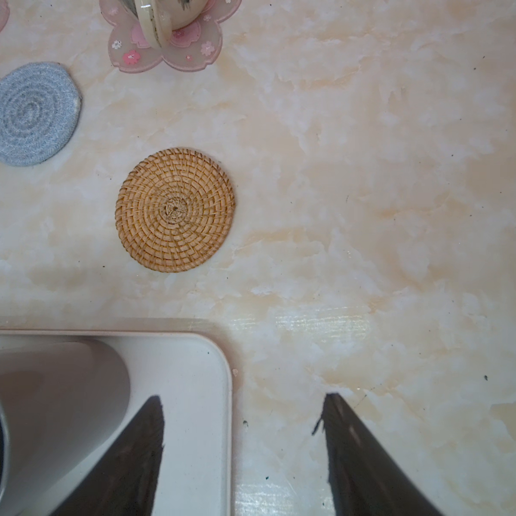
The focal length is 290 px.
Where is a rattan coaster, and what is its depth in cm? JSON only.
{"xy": [176, 201], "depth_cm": 25.9}
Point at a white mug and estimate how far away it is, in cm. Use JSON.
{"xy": [157, 20], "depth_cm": 22.9}
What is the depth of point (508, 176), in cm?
24.5
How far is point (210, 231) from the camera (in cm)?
25.1
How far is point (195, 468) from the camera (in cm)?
21.6
